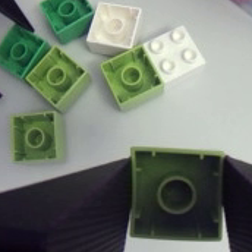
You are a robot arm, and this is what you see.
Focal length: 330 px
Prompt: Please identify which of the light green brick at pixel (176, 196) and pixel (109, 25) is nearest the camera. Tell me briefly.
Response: The light green brick at pixel (176, 196), I think.

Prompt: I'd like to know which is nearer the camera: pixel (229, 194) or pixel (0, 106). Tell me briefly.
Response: That would be pixel (229, 194).

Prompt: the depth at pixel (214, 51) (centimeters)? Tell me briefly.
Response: Roughly 23.1 cm.

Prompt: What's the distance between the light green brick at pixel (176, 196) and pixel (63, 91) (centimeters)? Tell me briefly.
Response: My estimate is 13.9 cm.

